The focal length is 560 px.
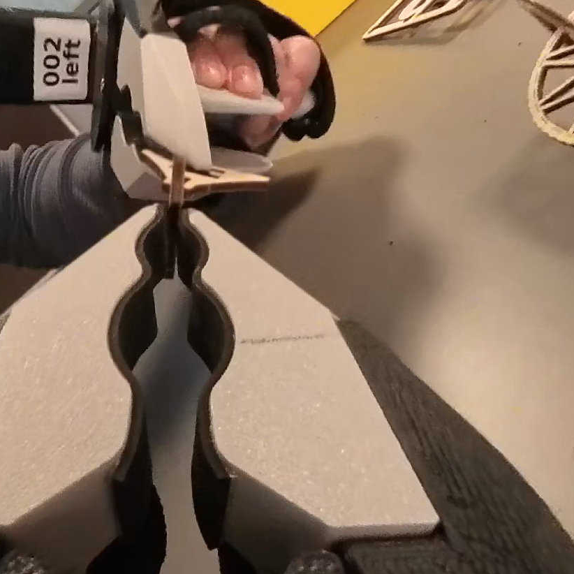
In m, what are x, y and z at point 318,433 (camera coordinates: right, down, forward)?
(0.003, 0.019, 0.079)

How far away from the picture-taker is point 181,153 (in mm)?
161

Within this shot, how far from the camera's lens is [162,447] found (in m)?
0.220

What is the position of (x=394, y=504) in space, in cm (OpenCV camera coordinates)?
(1.2, 2.5, 7.2)

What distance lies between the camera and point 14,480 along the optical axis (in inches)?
2.57

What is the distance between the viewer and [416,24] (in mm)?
333

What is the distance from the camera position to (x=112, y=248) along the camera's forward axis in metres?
0.109

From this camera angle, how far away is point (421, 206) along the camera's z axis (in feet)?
0.761

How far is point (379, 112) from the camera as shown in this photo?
0.999 feet

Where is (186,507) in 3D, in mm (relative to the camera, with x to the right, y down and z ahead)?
(-36, 75, 192)

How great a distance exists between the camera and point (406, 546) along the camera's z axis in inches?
2.67

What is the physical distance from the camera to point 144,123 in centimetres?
17.3
